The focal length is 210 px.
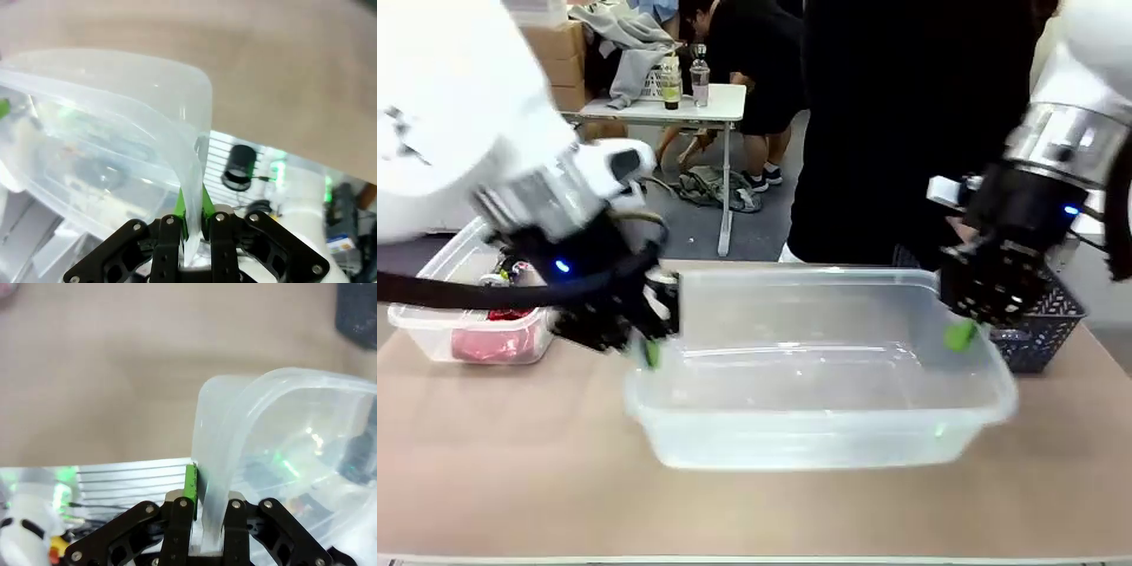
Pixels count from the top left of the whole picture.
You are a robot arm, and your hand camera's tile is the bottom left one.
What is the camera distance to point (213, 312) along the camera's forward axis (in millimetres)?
298

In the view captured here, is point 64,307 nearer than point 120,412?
Yes

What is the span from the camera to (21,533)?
272 mm

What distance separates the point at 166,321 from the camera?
0.28 meters

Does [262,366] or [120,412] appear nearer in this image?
[120,412]

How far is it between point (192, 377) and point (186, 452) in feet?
0.45

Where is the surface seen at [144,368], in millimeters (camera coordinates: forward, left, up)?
(304, 65, 88)

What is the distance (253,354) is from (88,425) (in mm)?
300

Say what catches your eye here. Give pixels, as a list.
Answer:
- thin clear wall [282, 412]

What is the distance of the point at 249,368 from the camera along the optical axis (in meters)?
0.36

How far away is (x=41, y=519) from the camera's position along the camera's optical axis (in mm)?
342

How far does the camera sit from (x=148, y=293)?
25.8 centimetres

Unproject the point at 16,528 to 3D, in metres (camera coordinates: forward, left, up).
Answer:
(0.274, 0.326, -0.191)

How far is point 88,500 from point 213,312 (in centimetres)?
53.4

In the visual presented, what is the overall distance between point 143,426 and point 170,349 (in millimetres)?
129

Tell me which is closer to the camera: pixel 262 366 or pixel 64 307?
pixel 64 307

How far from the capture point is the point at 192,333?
30.3cm

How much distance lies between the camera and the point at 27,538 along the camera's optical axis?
27.3 cm
